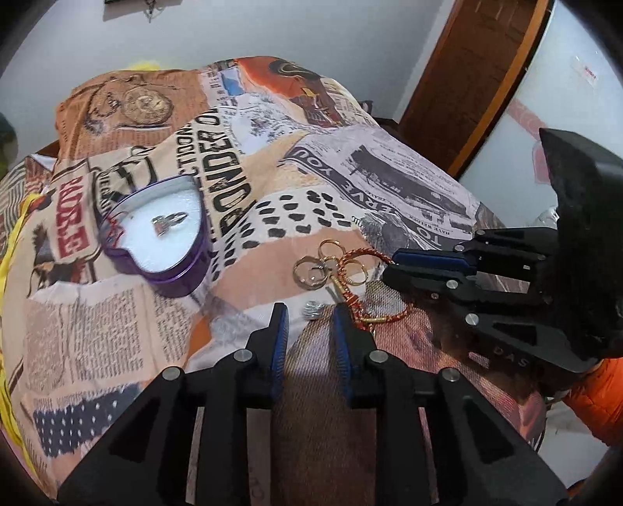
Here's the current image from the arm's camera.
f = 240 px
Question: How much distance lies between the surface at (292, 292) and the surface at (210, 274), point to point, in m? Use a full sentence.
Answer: Measured in 3D, the distance from the surface at (292, 292) to the surface at (210, 274) is 0.067m.

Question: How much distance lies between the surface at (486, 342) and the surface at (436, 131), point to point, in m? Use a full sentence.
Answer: Measured in 3D, the distance from the surface at (486, 342) to the surface at (436, 131) is 2.068m.

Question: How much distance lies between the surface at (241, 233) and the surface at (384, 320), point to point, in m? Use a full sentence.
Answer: Measured in 3D, the distance from the surface at (241, 233) to the surface at (384, 320) is 0.112m.

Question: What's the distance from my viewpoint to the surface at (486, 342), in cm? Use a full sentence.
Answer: The distance between the lens and the surface at (486, 342) is 8.4cm.

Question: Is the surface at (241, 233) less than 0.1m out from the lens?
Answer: nope

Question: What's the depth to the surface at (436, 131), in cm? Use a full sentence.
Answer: The range from the camera to the surface at (436, 131) is 160.6cm.

